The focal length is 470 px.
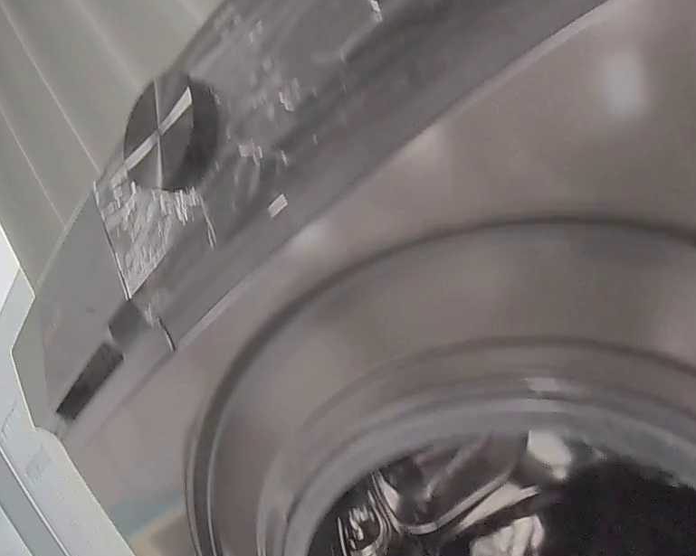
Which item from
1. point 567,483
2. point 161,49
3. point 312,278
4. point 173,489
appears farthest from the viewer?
point 161,49

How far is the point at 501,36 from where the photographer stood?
0.550ft

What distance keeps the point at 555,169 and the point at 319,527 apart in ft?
0.748

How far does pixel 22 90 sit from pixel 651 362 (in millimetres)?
1463

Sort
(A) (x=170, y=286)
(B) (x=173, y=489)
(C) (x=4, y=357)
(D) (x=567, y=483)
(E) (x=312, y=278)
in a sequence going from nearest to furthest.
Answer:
(E) (x=312, y=278) < (A) (x=170, y=286) < (B) (x=173, y=489) < (D) (x=567, y=483) < (C) (x=4, y=357)

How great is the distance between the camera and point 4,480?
1974mm

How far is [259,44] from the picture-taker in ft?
0.691

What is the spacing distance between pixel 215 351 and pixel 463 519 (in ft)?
1.429

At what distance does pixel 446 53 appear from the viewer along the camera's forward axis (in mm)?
176

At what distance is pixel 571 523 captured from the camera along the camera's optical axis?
18.08 inches

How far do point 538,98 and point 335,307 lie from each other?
12.1 cm

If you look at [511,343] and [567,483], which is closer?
[511,343]

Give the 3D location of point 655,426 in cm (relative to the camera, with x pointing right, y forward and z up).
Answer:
(12.4, 16.2, -5.2)

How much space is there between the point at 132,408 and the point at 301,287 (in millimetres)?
167

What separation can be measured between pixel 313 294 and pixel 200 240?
2.58 inches

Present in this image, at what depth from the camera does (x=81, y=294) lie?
29.3 centimetres

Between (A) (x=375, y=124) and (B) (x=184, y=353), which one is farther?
(B) (x=184, y=353)

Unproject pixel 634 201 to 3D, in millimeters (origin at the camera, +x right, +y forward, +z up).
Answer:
(100, 157, 32)

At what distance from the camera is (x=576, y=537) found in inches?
17.88

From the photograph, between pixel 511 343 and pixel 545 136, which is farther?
pixel 511 343

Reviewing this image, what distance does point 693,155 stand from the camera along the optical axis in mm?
146

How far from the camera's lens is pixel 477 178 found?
0.591ft

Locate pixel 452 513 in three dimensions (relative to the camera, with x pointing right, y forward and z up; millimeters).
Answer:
(135, 530, -288)
